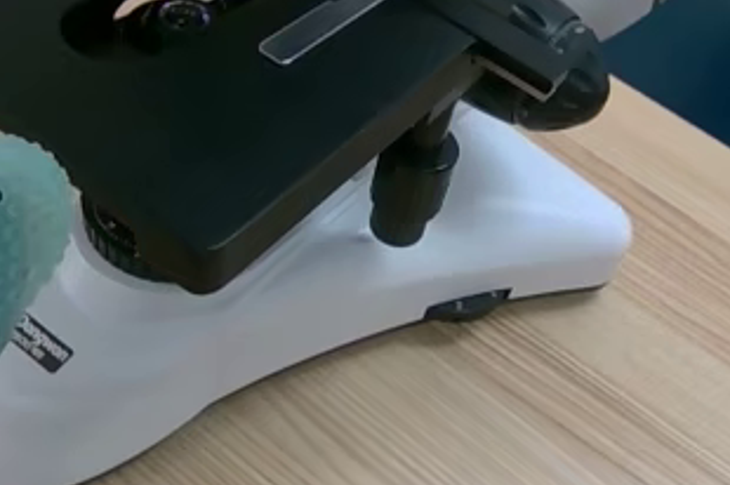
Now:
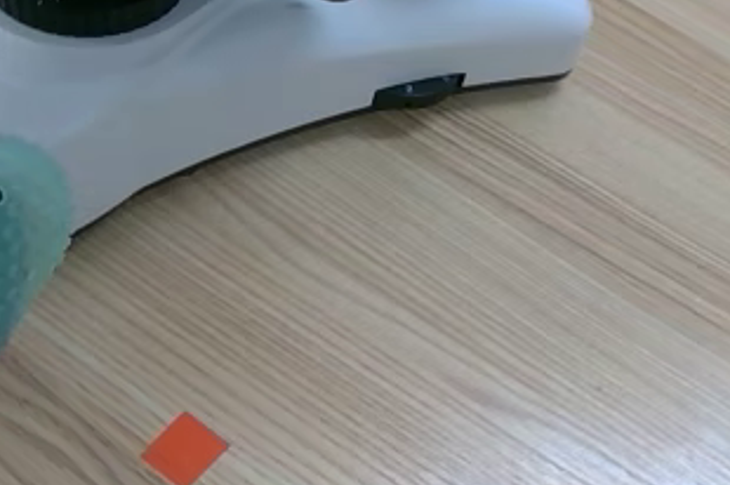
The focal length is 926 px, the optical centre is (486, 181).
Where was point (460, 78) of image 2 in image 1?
[506, 293]
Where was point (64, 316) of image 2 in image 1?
out of view
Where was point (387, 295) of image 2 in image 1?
out of view
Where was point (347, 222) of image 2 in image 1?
[395, 434]
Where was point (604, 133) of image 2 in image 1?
[639, 341]
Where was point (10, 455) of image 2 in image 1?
out of view
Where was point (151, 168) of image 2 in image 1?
[221, 389]
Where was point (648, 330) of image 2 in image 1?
out of view
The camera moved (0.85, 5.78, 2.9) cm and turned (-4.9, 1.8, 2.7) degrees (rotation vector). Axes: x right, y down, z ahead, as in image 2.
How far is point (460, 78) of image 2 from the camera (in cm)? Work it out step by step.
Match in image 1: (506, 293)
Lens distortion: small
Without the rotation = (506, 293) rotated by (4.9, -1.8, -2.7) degrees = (480, 213)
Parallax in y = 213 - 78 = 135 px
Pixels from centre = 213 - 181 = 32 px
Depth = (focal length × move down - pixels from centre × move ahead) / parallax = (926 × 5.78 - 32 × 2.9) / 135 = (5352.28 - 92.8) / 135 = 5259.48 / 135 = 39.0 cm
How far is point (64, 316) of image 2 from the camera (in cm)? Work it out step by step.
Match in image 1: out of view, so can't triangulate
Estimated depth ≈ 30.5 cm
